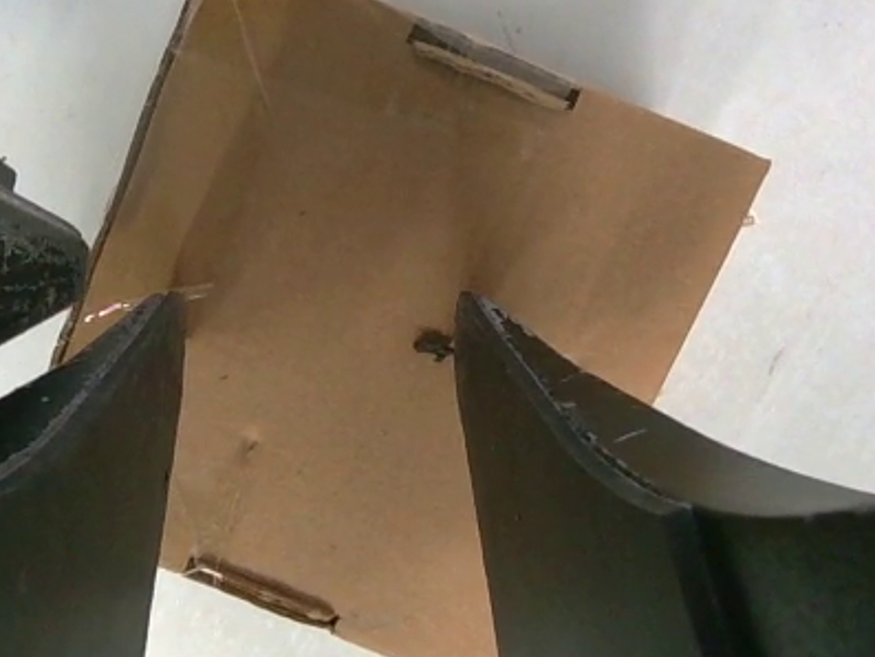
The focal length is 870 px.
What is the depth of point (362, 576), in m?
0.157
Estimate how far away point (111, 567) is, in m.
0.095
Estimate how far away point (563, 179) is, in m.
0.145
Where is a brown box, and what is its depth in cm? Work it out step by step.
Location: (342, 166)
Endpoints: (259, 603), (491, 50)
Apparent span = √((491 − 259)² + (603 − 50)²) = 600 px
True span ≈ 10.8 cm
Distance from the camera = focal length × true span ÷ apparent span = 870 × 10.8 ÷ 600 = 15.7 cm
